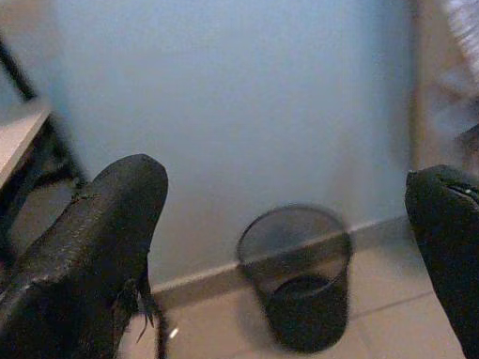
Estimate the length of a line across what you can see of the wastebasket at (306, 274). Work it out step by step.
True size ≈ 32.6 cm
Opposite edges: (274, 210), (338, 337)
Size in the image = √((338 - 274)² + (337 - 210)²) = 142 px
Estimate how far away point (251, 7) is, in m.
0.730
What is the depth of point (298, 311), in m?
0.825
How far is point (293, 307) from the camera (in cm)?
82.1
